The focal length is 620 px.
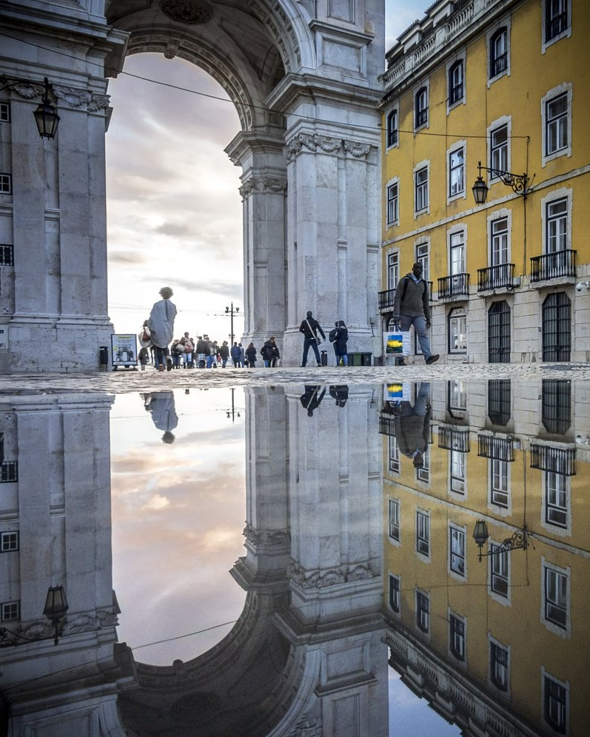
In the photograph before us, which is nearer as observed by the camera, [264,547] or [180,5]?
[264,547]

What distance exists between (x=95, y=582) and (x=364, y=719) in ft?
2.25

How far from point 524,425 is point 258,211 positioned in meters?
25.1

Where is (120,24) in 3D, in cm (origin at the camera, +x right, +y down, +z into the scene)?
(-724, -1425, 2603)

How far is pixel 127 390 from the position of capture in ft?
27.0

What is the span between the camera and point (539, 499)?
1751 millimetres

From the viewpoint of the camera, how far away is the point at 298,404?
5633mm

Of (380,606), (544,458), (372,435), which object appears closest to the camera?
(380,606)

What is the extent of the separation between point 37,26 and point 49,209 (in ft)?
15.9

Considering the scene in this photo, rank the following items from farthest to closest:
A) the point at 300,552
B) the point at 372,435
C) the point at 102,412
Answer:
the point at 102,412, the point at 372,435, the point at 300,552

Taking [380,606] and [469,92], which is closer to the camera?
[380,606]

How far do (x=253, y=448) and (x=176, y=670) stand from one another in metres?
2.28

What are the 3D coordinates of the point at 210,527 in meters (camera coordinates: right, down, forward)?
(-0.23, 0.43, 1.64)

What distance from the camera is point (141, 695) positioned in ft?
2.76

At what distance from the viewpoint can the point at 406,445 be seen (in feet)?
10.0

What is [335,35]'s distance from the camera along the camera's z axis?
2192 centimetres

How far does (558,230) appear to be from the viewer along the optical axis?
20.2 m

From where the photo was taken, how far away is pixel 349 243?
2208cm

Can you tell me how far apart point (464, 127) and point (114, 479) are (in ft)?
82.0

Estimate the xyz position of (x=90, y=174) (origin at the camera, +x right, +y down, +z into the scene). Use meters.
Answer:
(-5.84, -5.54, 17.81)

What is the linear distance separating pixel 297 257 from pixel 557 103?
9.86 metres

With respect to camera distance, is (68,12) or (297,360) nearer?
(68,12)

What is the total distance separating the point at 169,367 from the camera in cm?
1829
